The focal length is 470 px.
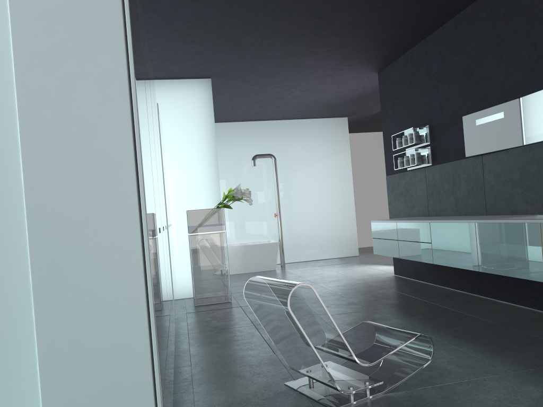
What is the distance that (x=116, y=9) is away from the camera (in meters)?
1.66

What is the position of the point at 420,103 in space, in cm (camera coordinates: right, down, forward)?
(235, -173, 739)

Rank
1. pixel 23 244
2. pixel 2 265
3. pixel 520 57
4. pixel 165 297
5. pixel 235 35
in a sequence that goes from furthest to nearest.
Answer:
1. pixel 235 35
2. pixel 520 57
3. pixel 165 297
4. pixel 23 244
5. pixel 2 265

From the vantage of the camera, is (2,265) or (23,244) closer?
(2,265)

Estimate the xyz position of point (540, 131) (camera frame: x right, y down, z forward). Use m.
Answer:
(2.86, -0.87, 4.99)

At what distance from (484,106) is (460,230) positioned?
1717 millimetres

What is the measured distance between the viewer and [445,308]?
5.78 metres

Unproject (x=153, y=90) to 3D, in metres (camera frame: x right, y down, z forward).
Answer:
(-0.92, -0.96, 3.66)

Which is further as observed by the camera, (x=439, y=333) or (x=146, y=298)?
(x=439, y=333)

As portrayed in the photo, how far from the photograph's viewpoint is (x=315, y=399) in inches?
129

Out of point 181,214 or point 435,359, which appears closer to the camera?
point 435,359

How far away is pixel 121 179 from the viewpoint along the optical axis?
5.44 ft

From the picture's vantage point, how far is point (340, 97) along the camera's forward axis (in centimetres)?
1043

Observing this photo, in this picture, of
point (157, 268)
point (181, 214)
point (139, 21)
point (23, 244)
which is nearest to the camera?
point (23, 244)

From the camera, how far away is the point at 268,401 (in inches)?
132

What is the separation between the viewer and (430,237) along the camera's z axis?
599 cm

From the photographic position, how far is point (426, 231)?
20.0ft

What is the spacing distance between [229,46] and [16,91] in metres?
5.55

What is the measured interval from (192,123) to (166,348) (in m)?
6.24

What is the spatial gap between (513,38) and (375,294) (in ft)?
12.5

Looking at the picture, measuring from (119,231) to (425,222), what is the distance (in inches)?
201

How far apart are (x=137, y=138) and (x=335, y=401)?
2368 mm

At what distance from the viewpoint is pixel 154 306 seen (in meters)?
1.68
